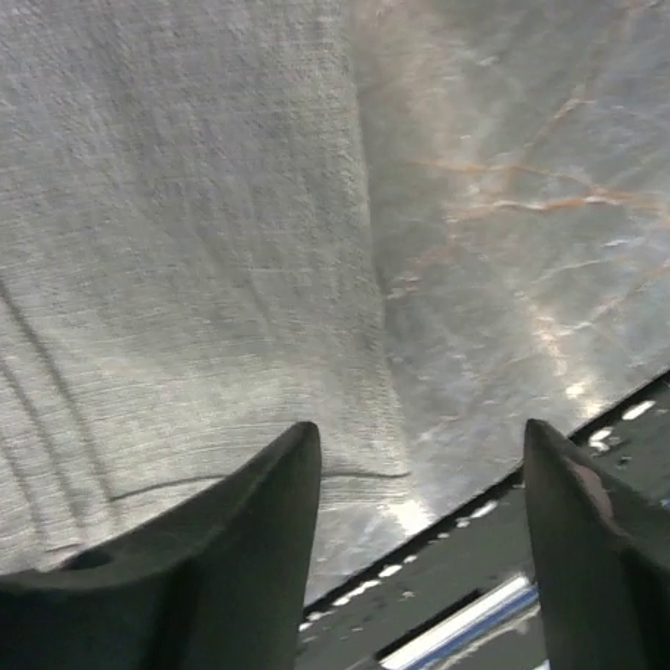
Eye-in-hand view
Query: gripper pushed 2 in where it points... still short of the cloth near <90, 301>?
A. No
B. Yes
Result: A
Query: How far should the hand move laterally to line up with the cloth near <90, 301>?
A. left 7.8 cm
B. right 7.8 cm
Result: A
